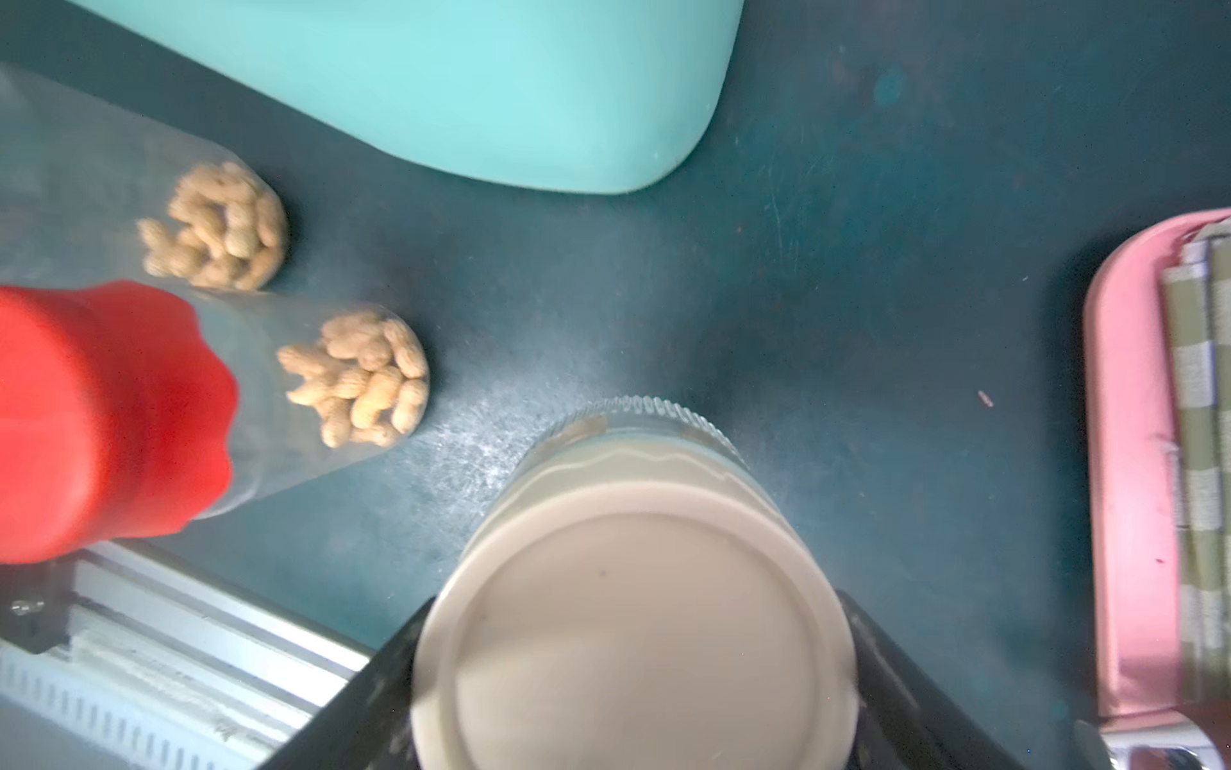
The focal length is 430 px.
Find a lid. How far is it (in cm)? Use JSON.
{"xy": [638, 634], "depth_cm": 7.2}
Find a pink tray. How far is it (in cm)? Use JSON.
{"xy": [1126, 338], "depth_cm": 17.9}
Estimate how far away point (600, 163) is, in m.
0.168
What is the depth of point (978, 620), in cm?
20.1
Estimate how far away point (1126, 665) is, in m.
0.182
